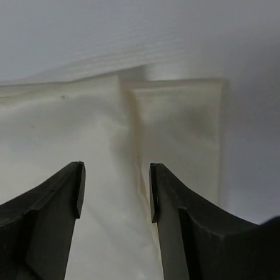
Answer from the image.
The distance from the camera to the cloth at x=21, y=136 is 218 millimetres.
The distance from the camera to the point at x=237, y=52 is 154 millimetres.
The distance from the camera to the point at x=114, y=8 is 169 millimetres.
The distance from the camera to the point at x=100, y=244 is 221 millimetres.
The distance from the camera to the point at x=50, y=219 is 95 millimetres.
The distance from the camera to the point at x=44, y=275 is 89 millimetres.
